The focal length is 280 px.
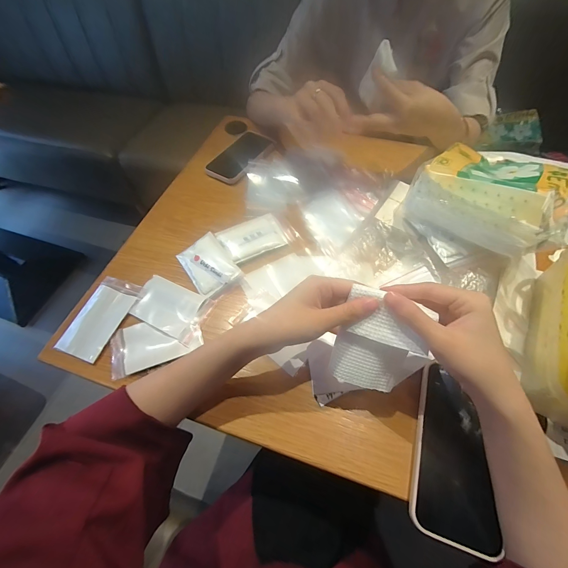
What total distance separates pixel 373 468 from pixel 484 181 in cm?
33.5

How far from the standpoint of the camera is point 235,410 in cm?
32.4

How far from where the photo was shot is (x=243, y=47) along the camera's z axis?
127.0cm

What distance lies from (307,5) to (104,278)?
66.6cm

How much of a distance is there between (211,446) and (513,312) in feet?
3.092

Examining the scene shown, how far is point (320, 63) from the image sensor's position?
2.082ft

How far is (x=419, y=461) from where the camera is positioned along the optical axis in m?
0.284

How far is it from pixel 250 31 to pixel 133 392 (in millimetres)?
1561

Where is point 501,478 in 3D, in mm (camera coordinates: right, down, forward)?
(187, 168, 241)

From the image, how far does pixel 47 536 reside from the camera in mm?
199

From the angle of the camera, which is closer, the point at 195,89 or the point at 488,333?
the point at 488,333

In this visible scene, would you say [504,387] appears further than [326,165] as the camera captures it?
No

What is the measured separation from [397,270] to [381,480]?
0.254 metres

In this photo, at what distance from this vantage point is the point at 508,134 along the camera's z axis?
3.008 ft

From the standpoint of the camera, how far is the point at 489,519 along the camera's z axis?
261 mm

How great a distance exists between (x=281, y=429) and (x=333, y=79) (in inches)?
28.93

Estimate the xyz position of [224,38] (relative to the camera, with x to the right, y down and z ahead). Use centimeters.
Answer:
(-26.2, -107.2, 121.9)

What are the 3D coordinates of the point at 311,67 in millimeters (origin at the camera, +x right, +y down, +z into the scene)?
(62, -494, 638)

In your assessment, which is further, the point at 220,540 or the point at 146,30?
the point at 146,30

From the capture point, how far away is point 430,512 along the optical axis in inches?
10.30

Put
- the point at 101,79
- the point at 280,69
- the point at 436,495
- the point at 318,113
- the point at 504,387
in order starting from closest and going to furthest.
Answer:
the point at 504,387, the point at 436,495, the point at 318,113, the point at 280,69, the point at 101,79

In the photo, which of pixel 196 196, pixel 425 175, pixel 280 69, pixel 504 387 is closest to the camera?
pixel 504 387

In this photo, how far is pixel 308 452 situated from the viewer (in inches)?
11.73
